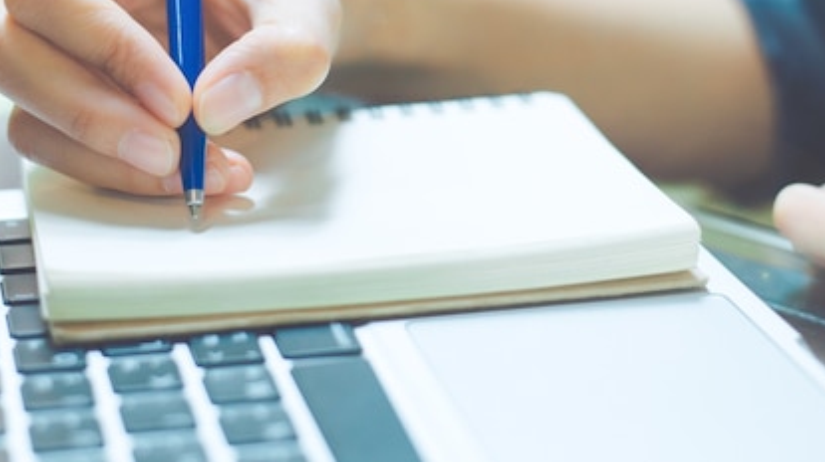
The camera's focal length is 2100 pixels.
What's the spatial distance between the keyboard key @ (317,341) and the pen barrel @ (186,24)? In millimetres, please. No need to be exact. 114 mm
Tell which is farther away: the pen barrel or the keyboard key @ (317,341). The pen barrel
